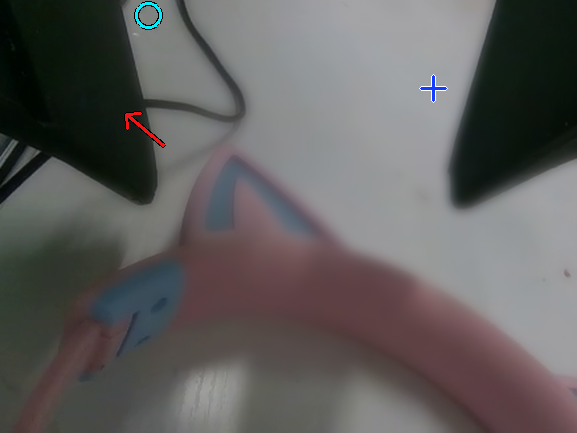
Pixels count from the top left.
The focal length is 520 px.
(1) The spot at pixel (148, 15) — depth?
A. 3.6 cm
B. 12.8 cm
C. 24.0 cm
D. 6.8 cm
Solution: C. 24.0 cm
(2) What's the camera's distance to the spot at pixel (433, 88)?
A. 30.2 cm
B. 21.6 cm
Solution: A. 30.2 cm
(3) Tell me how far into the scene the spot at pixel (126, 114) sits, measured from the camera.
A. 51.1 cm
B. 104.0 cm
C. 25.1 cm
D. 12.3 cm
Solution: D. 12.3 cm
